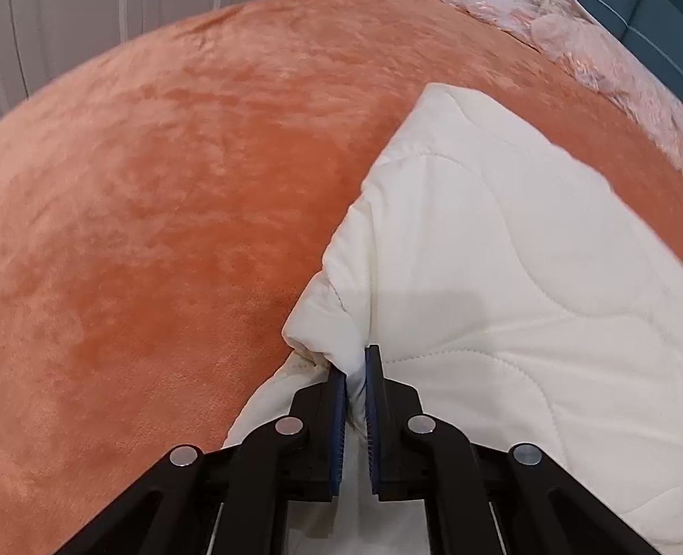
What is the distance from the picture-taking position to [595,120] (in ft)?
1.62

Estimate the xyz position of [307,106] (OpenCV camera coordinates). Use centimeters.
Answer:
(-2.5, -11.9, 21.9)

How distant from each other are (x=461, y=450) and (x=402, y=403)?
2.3cm

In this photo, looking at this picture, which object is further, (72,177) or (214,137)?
(214,137)

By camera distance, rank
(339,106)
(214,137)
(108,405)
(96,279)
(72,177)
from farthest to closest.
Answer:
(339,106)
(214,137)
(72,177)
(96,279)
(108,405)

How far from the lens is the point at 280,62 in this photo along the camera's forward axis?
0.815 feet

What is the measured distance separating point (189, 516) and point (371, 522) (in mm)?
56

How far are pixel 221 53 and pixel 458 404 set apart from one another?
1.002 ft

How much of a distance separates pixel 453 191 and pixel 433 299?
0.05 meters

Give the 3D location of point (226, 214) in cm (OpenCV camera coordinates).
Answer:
(-5.4, -2.9, 15.3)

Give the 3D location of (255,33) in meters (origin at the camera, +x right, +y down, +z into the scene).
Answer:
(-0.090, -0.244, 0.276)

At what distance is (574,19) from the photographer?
0.72 m

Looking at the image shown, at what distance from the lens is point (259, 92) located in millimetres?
215

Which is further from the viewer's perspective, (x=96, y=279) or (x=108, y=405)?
(x=96, y=279)

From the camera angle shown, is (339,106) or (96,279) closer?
(96,279)

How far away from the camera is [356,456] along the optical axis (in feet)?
0.32

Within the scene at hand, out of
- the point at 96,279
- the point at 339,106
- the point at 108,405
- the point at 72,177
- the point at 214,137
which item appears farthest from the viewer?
the point at 339,106

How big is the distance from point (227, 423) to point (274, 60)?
277 mm

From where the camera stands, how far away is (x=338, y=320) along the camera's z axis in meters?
0.11

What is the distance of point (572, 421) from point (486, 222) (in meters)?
0.09

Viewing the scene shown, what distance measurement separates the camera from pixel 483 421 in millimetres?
102

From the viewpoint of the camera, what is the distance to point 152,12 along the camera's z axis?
2.199 ft

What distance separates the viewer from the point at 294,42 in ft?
0.92
